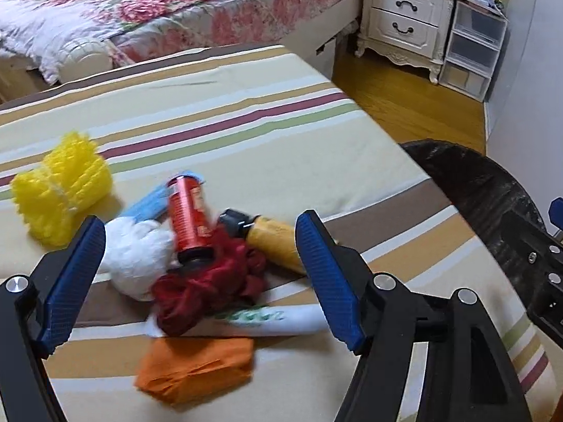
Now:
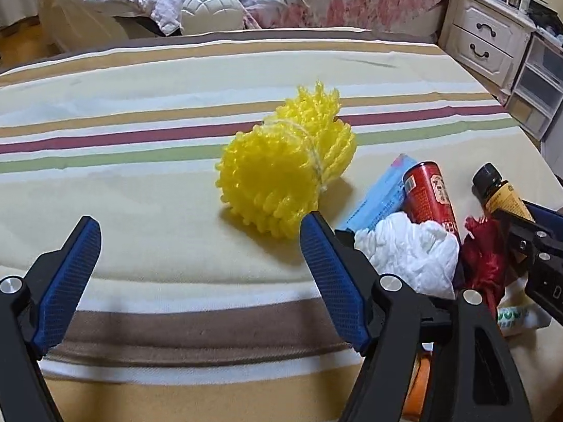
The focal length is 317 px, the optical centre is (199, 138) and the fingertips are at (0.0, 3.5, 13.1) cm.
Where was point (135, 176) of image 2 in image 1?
out of view
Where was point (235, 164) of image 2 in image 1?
[18, 199]
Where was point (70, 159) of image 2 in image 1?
out of view
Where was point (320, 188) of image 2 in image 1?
[69, 209]
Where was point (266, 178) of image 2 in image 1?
[27, 206]
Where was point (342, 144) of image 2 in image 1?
[91, 174]
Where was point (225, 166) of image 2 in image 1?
[17, 201]
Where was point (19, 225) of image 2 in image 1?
out of view
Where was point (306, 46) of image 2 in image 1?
[139, 80]
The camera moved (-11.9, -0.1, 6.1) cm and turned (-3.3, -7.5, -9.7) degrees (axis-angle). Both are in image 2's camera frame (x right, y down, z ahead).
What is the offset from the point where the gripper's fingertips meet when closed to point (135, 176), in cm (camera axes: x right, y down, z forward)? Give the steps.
Match in image 1: out of view, so can't triangulate
Estimated depth: about 18.2 cm
Right of the camera = (x - centre x) * depth / focal length = (135 - 199) * 18.2 / 317 = -3.7 cm
Down from the camera = (y - centre y) * depth / focal length = (176 - 138) * 18.2 / 317 = 2.2 cm
From the fingertips = (right, down, depth) - fingertips = (-3.7, 2.2, 18.2) - (0.0, 3.5, 13.1) = (-3.7, -1.3, 5.1) cm
Between the fingers? no
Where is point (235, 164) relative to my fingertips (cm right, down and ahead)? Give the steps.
Match in image 1: (18, 199)
Lens distortion: too large to triangulate
Estimated depth: about 14.3 cm
Right of the camera = (x - centre x) * depth / focal length = (235 - 199) * 14.3 / 317 = 1.6 cm
Down from the camera = (y - centre y) * depth / focal length = (164 - 138) * 14.3 / 317 = 1.2 cm
From the fingertips = (right, down, depth) - fingertips = (1.6, 1.2, 14.3) - (0.0, 3.5, 13.1) = (1.6, -2.3, 1.2) cm
Between the fingers? no
